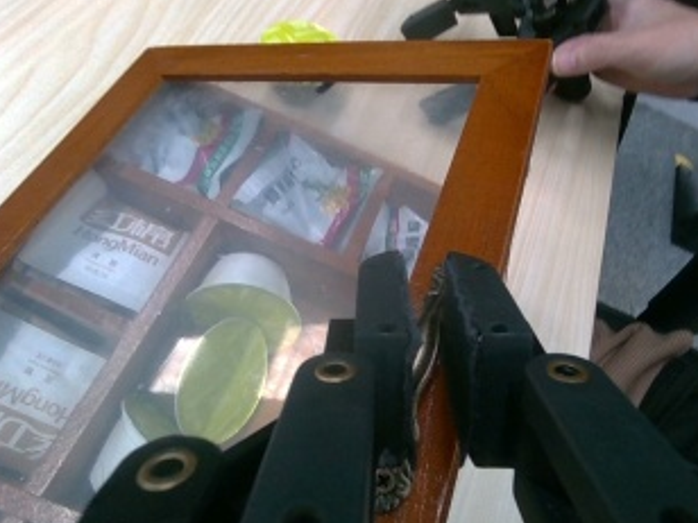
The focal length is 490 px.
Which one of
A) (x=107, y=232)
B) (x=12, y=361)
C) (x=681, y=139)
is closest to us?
(x=12, y=361)

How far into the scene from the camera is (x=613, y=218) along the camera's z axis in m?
1.329

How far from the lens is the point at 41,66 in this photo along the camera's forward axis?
0.308 meters

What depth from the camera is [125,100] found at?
25.2 centimetres

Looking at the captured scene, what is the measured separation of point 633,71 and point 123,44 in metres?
0.334

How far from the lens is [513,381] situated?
0.077m

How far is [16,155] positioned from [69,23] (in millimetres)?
109

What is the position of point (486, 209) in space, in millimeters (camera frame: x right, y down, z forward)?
(45, -17, 158)

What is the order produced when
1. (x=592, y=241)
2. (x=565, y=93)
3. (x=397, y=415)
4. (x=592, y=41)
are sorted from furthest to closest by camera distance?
(x=565, y=93) → (x=592, y=241) → (x=592, y=41) → (x=397, y=415)

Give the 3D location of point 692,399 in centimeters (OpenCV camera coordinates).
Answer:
(25.6, 10.3, 34.9)

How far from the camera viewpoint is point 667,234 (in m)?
1.350

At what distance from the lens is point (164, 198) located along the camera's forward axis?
21.1 centimetres

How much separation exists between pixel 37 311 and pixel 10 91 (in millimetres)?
176

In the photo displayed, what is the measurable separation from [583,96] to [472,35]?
10.6cm

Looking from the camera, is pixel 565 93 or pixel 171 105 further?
pixel 565 93

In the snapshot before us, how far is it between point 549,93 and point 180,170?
31.9 centimetres

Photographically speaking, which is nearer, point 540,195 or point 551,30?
point 551,30

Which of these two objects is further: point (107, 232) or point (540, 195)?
point (540, 195)

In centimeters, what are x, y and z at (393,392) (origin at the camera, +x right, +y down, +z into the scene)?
(0.7, 2.2, 8.0)

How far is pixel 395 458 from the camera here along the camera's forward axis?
0.082m

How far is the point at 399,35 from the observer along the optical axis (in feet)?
1.305

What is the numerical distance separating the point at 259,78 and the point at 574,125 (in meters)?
0.272

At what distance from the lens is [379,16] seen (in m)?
0.402
